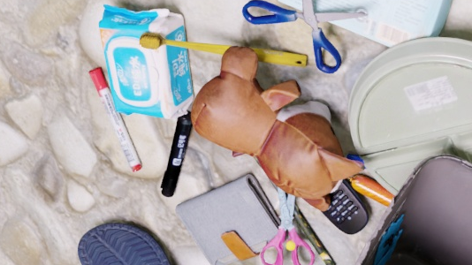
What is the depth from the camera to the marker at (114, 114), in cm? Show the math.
Opposite edges: (94, 67), (138, 171)
True size across the view ≈ 14.8 cm
Size in pixels = √((138 − 94)² + (171 − 67)²) = 113 px
Focal length ≈ 810 px
Distance = focal length × true size / size in pixels = 810 × 14.8 / 113 = 106.1 cm
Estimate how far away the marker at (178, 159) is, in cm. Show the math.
Opposite edges: (187, 112), (165, 197)
True size across the view ≈ 11.4 cm
Size in pixels = √((187 − 165)² + (197 − 112)²) = 88 px
Distance = focal length × true size / size in pixels = 810 × 11.4 / 88 = 104.9 cm
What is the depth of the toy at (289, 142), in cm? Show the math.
Opposite edges: (210, 79), (353, 175)
True size across the view ≈ 19.5 cm
Size in pixels = √((353 − 210)² + (175 − 79)²) = 172 px
Distance = focal length × true size / size in pixels = 810 × 19.5 / 172 = 91.8 cm
